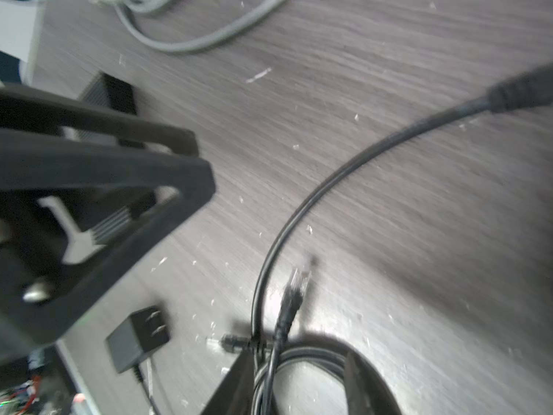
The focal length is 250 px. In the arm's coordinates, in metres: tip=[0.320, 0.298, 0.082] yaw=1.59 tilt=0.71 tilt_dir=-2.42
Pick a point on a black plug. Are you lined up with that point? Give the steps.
Black plug: pixel (526, 92)
Where the gripper would land if lowered straight down: (348, 315)
Error right in the picture ≈ 0.083 m
Error up in the picture ≈ 0.099 m
Picture right, in the arm's axes = (cos(yaw), sin(yaw)) = (cos(1.59), sin(1.59)) = (-0.019, 1.000)
Picture up, in the arm's axes = (-sin(yaw), cos(yaw)) = (-1.000, -0.019)
Move = error right × picture right + error up × picture up = 0.083 × (-0.019, 1.000) + 0.099 × (-1.000, -0.019) = (-0.101, 0.081) m
Goal = tip + move = (0.320, 0.298) + (-0.101, 0.081) = (0.219, 0.379) m
Length of the move = √((-0.101)² + 0.081²) = 0.129 m
Lined up (within 0.02 m)? 0.129 ≥ 0.02, so no
